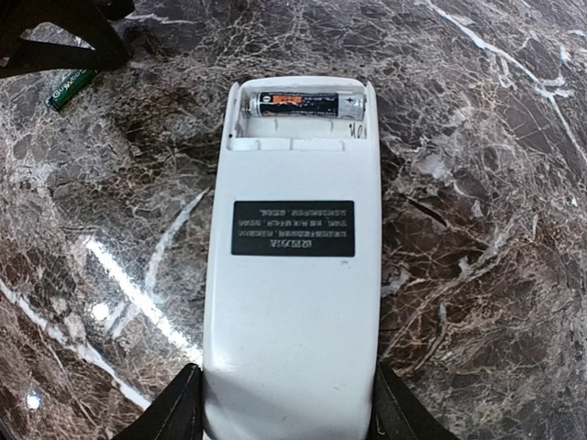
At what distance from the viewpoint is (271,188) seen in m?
0.098

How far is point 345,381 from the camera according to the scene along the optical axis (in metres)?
0.081

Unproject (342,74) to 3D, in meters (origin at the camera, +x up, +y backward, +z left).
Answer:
(0.063, -0.124, -0.025)

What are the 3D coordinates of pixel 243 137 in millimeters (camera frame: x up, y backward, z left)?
(30, -109, 15)

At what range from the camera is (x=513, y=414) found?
8.8 cm

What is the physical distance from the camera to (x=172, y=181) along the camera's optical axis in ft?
0.393

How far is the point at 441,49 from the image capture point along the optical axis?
0.405ft

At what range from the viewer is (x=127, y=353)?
0.107 meters

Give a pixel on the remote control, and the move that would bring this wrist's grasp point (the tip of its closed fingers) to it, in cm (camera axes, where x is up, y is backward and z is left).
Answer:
(293,303), offset (2.8, 0.5, -0.2)

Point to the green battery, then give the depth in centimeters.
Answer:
[71, 89], 13.4 centimeters

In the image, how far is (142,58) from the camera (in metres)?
0.136

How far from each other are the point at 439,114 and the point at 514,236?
2.35 inches

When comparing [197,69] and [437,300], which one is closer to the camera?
[437,300]

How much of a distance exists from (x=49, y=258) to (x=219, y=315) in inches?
3.78

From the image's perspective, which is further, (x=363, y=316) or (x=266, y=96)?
(x=266, y=96)

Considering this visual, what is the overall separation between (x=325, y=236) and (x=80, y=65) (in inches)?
5.45

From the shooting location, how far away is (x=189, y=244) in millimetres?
114
